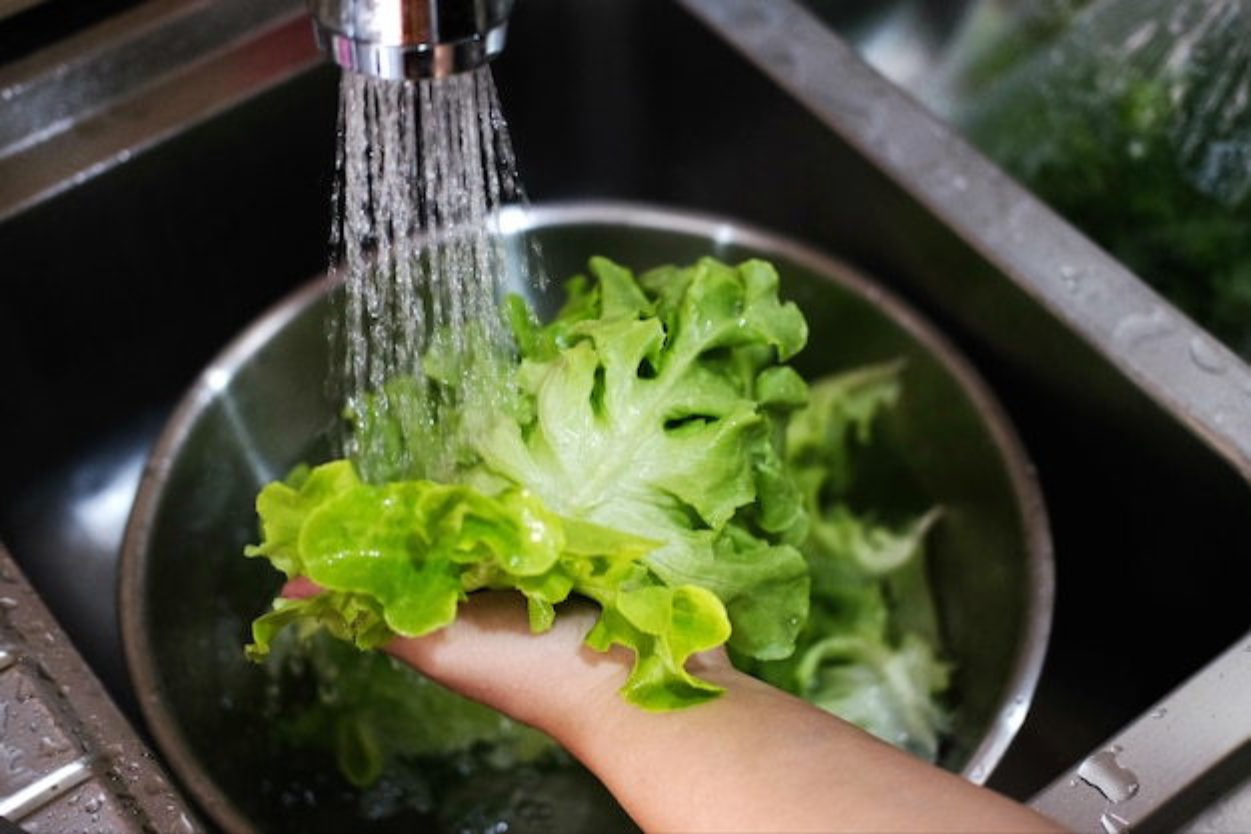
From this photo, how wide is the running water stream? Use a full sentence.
The real-world width of the running water stream is close to 6.9 centimeters.

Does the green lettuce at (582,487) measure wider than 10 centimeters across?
Yes.

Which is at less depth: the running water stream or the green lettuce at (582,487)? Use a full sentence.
Comparing how far the running water stream and the green lettuce at (582,487) are from the camera, the nearer is the green lettuce.

